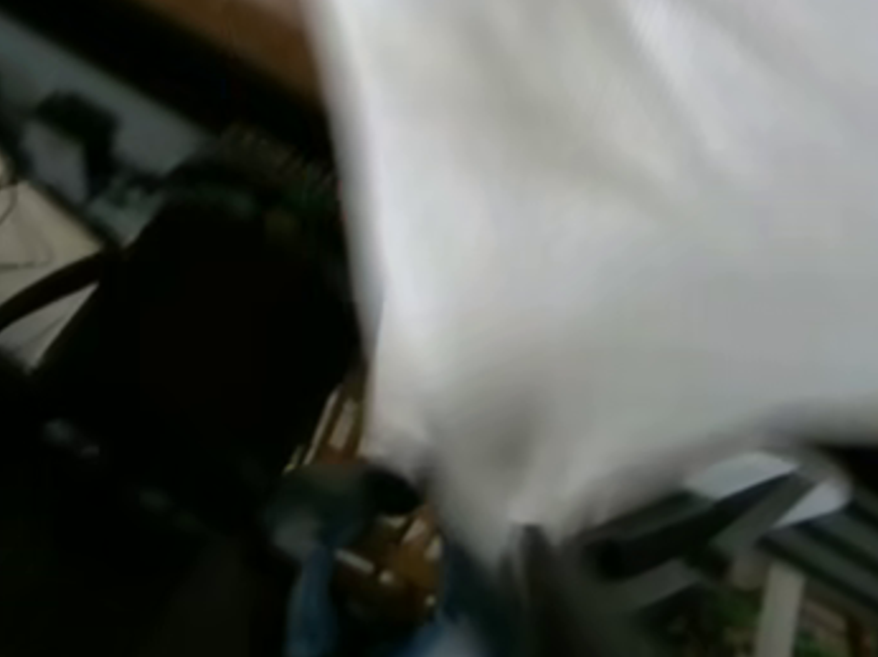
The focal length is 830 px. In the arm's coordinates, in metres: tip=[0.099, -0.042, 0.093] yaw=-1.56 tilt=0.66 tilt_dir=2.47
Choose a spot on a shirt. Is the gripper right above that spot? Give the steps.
Shirt: at (716, 117)
Spot straight below the gripper: (620, 68)
Error right in the image ≈ 0.019 m
Error up in the image ≈ -0.004 m
Image right, in the arm's axes = (cos(yaw), sin(yaw)) = (cos(-1.56), sin(-1.56)) = (0.011, -1.000)
Image up, in the arm's axes = (-sin(yaw), cos(yaw)) = (1.000, 0.011)
Move = error right * image right + error up * image up = 0.019 * (0.011, -1.000) + (-0.004) * (1.000, 0.011) = (-0.004, -0.019) m
Goal = tip + move = (0.099, -0.042) + (-0.004, -0.019) = (0.095, -0.061) m
Length of the move = sqrt((-0.004)^2 + (-0.019)^2) = 0.019 m
Lined up (within 0.02 m)? 0.019 < 0.02, so yes
